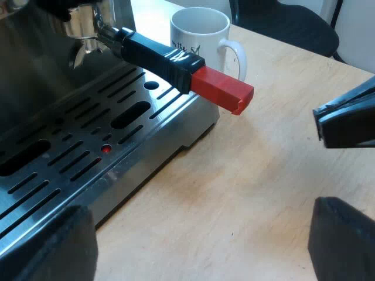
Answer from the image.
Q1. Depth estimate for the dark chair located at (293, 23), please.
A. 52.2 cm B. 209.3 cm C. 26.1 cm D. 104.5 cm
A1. D. 104.5 cm

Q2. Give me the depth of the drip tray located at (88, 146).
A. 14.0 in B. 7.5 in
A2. A. 14.0 in

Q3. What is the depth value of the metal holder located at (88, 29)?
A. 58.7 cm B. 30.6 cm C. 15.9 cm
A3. B. 30.6 cm

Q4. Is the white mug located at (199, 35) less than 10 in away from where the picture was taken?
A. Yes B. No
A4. B. No

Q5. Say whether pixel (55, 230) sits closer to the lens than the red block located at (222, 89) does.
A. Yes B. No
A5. A. Yes

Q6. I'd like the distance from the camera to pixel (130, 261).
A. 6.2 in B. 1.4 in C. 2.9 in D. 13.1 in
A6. D. 13.1 in

